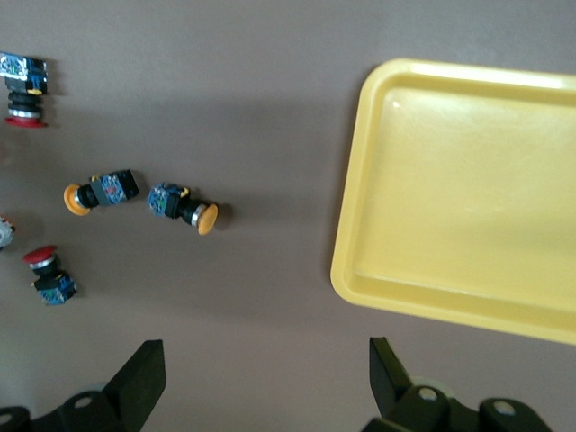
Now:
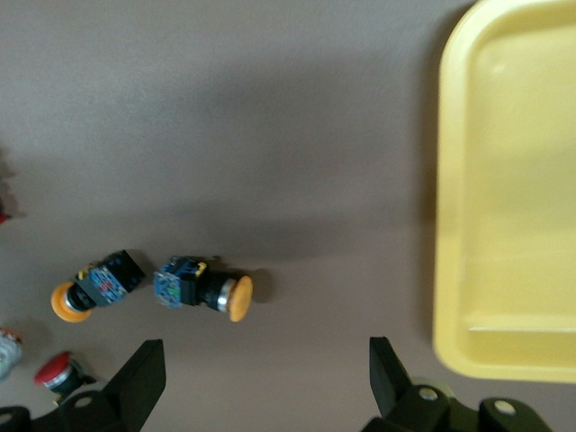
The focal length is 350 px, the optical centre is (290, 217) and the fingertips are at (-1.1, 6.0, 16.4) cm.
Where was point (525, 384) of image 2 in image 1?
[387, 313]
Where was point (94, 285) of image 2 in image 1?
[103, 188]
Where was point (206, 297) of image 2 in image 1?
[184, 212]
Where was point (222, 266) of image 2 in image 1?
[200, 197]
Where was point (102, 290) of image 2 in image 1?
[107, 192]
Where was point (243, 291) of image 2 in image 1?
[211, 212]
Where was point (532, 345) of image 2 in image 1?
[393, 287]
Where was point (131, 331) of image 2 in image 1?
[115, 235]
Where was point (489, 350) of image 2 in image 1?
[364, 286]
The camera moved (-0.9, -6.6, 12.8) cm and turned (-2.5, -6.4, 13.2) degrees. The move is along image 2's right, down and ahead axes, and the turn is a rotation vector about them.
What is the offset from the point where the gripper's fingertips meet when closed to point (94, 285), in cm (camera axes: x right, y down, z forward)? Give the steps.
Same point in image 1: (103, 188)
Lens distortion: small
Corrected for the turn = (103, 188) rotated by (2.5, 6.4, -13.2) degrees = (147, 212)
Disparity in y = 212 - 285 = -73 px
Pixels from centre = 212 - 217 = -5 px
Depth = (focal length * move down - pixels from centre * move ahead) / disparity = (350 * (-6.6) - (-5) * 12.8) / (-73) = (-2310 - (-64)) / (-73) = -2246 / (-73) = 30.8 cm
Right of the camera ~ -17.4 cm
Down from the camera ~ 6.1 cm
From the fingertips = (right, down, depth) - fingertips = (-17.4, 6.1, 30.8) - (-1.1, 6.0, 16.4) = (-16.3, 0.1, 14.4) cm
Between the fingers? no
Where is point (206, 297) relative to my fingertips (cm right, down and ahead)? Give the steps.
Same point in image 1: (184, 212)
Lens distortion: small
Corrected for the turn = (184, 212) rotated by (2.5, 6.4, -13.2) degrees = (225, 216)
Disparity in y = 216 - 297 = -81 px
Pixels from centre = 216 - 217 = -1 px
Depth = (focal length * move down - pixels from centre * move ahead) / disparity = (350 * (-6.6) - (-1) * 12.8) / (-81) = (-2310 - (-12.8)) / (-81) = -2297.2 / (-81) = 28.4 cm
Right of the camera = (x - centre x) * depth / focal length = (206 - 290) * 28.4 / 350 = -6.8 cm
Down from the camera = (y - centre y) * depth / focal length = (297 - 217) * 28.4 / 350 = 6.5 cm
From the fingertips = (right, down, depth) - fingertips = (-6.8, 6.5, 28.4) - (-1.1, 6.0, 16.4) = (-5.7, 0.5, 12.0) cm
Between the fingers? no
